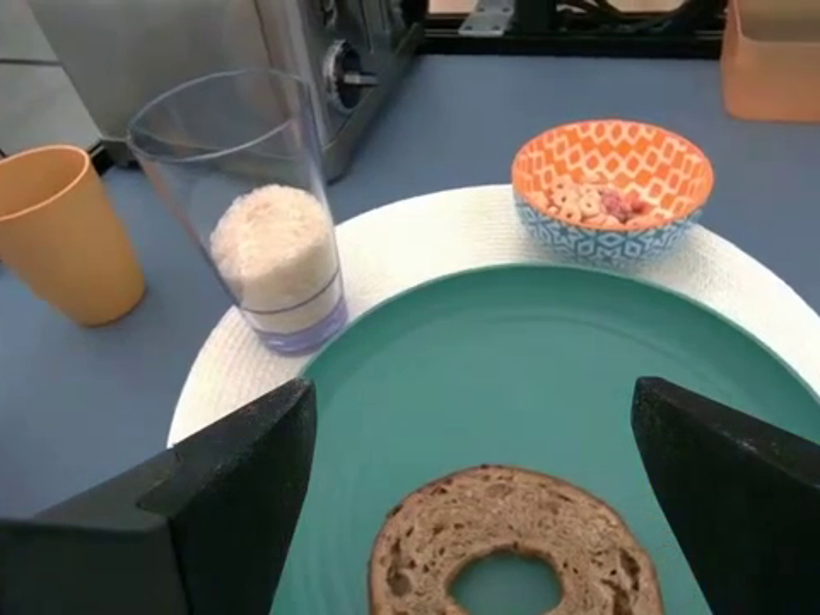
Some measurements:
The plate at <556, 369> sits 0.21 metres from the gripper's fingertips.
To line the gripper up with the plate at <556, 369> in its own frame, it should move 0.06 metres to the right and 0.08 metres down.
